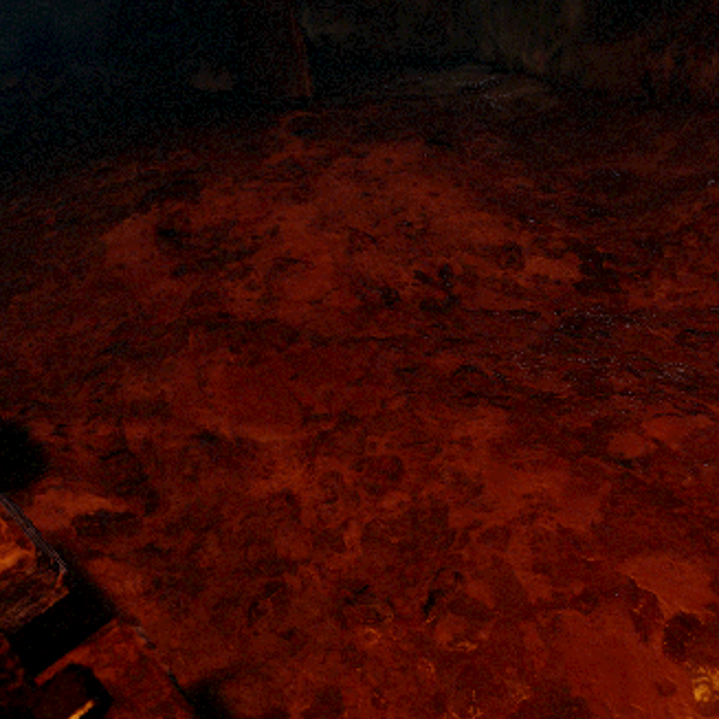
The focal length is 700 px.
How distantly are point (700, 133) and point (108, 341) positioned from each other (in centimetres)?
168

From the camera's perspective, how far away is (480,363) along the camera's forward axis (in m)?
1.44

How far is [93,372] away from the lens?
170cm

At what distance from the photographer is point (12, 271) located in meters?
2.08

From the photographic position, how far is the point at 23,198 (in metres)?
2.47

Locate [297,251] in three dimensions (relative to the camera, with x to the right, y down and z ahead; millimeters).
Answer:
(-156, -271, 1858)

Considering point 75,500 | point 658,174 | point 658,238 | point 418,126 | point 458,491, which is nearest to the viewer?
point 458,491

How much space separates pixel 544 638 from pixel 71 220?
190 centimetres

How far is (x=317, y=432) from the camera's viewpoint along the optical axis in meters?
1.40

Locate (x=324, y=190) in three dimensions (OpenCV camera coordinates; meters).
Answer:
(-0.10, -0.48, 2.09)

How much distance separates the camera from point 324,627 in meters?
1.05

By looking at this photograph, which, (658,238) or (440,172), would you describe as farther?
(440,172)

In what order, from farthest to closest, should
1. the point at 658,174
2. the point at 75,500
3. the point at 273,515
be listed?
the point at 658,174, the point at 75,500, the point at 273,515

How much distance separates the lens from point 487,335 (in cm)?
154

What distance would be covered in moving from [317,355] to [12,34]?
4824 millimetres

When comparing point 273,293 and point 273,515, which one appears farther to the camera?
point 273,293

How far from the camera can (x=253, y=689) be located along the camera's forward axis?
984 mm

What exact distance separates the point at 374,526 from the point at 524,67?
230cm

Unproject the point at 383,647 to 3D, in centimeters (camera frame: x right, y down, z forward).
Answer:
(4, 42, 100)

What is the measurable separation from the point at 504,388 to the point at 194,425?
2.17ft

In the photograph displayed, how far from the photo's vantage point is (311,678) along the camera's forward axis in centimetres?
98

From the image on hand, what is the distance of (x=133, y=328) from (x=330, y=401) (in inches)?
24.7

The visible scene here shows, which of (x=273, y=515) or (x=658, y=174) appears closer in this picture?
(x=273, y=515)
